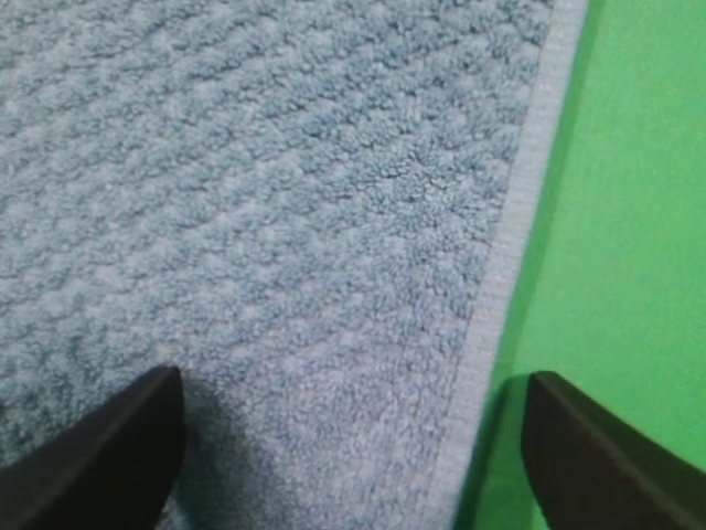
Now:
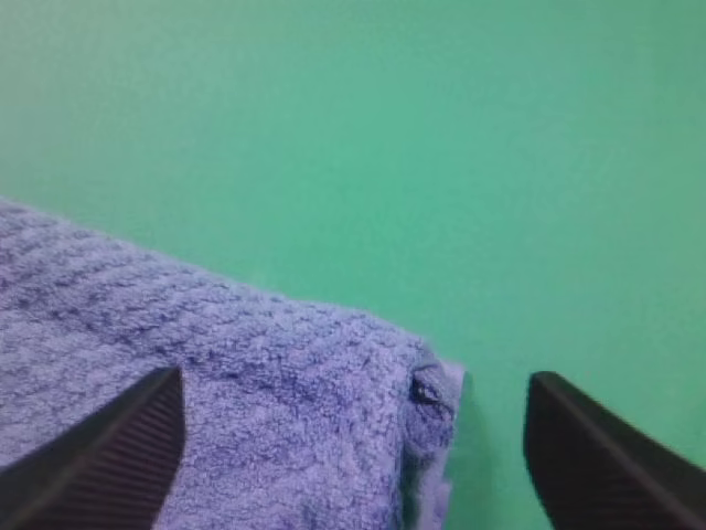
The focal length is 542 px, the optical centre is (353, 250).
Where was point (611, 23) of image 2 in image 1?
out of view
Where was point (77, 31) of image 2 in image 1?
out of view
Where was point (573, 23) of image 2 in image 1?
out of view
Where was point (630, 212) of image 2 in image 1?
out of view
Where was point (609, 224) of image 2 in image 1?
out of view
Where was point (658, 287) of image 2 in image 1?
out of view
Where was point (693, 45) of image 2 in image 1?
out of view
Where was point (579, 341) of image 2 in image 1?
[703, 301]
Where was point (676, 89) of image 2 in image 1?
out of view
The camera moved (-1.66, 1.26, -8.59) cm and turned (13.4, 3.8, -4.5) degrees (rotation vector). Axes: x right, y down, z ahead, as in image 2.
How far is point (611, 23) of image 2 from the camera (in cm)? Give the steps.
Match in image 1: out of view, so can't triangulate
Depth by eye ~ 24.1 cm
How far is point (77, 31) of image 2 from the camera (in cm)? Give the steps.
Match in image 1: out of view, so can't triangulate
Depth by eye ~ 23.1 cm
